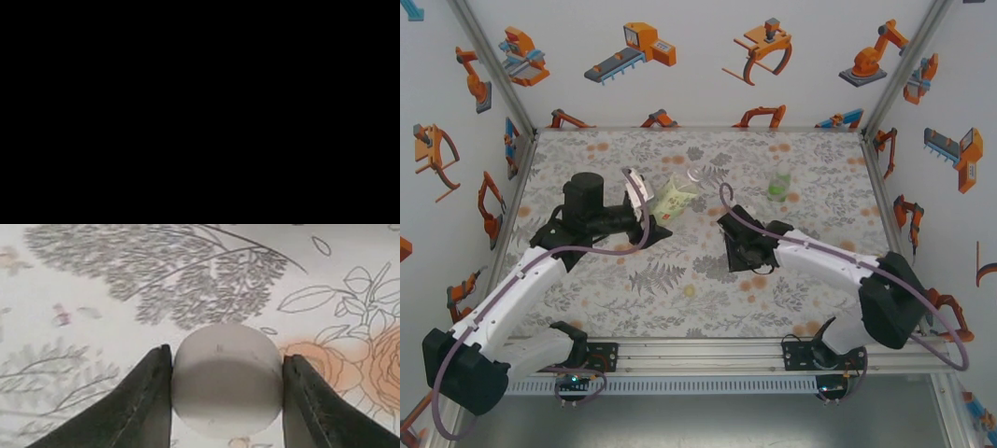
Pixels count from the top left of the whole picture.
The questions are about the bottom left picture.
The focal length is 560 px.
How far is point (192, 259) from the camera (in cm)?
19.4
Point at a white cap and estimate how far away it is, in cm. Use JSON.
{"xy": [228, 371], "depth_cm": 13.7}
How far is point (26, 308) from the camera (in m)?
0.21
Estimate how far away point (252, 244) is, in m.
0.19
